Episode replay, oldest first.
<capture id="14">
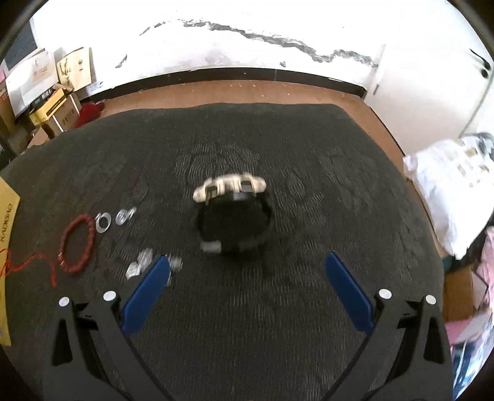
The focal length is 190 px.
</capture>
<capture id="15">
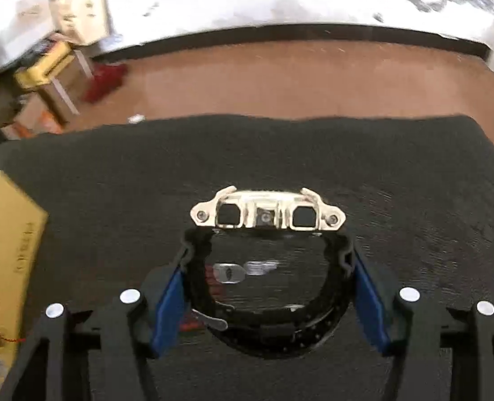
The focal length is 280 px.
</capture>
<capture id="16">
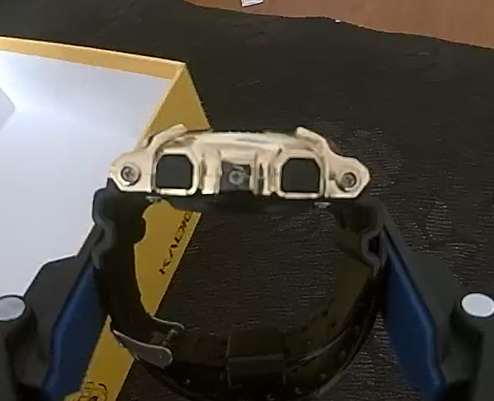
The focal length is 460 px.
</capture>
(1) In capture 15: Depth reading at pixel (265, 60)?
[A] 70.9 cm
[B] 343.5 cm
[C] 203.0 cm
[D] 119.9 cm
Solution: [D] 119.9 cm
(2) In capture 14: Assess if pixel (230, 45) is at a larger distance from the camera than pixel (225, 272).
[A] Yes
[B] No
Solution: [A] Yes
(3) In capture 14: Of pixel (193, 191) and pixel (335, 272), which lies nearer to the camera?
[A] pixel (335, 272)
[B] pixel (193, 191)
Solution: [A] pixel (335, 272)
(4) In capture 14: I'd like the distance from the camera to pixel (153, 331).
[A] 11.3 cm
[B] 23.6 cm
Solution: [A] 11.3 cm
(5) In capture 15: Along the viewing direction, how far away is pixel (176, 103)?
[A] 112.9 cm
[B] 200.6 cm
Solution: [A] 112.9 cm
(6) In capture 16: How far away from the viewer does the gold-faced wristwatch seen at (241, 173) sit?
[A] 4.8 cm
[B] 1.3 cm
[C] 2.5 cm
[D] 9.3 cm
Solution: [D] 9.3 cm
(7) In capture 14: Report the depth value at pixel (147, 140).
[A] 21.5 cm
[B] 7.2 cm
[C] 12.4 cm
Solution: [A] 21.5 cm
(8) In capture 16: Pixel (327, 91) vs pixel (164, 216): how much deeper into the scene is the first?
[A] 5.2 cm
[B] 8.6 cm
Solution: [B] 8.6 cm
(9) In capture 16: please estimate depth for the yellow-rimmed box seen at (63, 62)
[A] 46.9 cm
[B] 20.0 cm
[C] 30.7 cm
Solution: [C] 30.7 cm
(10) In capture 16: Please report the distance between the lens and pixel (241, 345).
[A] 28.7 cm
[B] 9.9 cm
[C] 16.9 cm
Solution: [B] 9.9 cm
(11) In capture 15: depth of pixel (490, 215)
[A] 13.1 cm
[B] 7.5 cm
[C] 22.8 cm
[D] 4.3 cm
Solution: [C] 22.8 cm
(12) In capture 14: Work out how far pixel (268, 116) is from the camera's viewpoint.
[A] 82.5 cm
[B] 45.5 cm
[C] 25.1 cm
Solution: [C] 25.1 cm
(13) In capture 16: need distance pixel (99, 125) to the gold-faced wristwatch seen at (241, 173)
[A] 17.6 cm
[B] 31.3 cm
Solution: [B] 31.3 cm
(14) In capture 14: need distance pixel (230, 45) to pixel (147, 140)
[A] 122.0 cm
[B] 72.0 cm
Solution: [A] 122.0 cm
